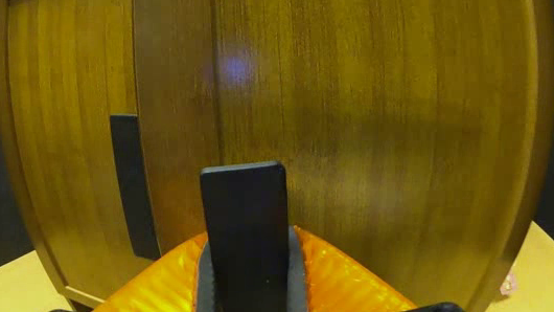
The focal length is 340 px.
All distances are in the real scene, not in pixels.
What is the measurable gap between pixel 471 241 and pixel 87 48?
0.38 m

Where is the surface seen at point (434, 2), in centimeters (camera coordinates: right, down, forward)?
(9.5, -9.5, 16.0)

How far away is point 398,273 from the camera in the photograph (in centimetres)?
22.7

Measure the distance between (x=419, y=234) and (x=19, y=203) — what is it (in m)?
0.47

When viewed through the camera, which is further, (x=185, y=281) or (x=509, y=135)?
(x=509, y=135)

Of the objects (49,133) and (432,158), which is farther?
(49,133)

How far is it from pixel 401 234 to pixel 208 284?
0.494ft

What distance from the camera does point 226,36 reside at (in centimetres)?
14.8

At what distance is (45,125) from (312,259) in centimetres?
32.1

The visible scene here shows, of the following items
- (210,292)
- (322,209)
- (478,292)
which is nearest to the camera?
(210,292)

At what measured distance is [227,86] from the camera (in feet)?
0.52

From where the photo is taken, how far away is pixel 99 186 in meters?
0.30

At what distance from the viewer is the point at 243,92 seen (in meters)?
0.16

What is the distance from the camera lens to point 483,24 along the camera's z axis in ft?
0.56

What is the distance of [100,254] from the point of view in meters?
0.35

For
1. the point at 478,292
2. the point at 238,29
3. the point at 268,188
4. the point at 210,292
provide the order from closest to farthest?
the point at 210,292 < the point at 268,188 < the point at 238,29 < the point at 478,292

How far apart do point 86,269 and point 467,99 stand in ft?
1.51

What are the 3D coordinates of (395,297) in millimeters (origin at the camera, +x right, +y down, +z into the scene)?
(37, 52, 92)

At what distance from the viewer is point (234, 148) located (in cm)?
16.9

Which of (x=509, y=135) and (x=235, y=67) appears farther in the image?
(x=509, y=135)

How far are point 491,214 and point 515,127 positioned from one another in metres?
0.08

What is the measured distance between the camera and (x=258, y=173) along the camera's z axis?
0.12 meters

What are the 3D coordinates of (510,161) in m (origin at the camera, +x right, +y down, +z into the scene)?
(0.175, 0.016, 0.208)
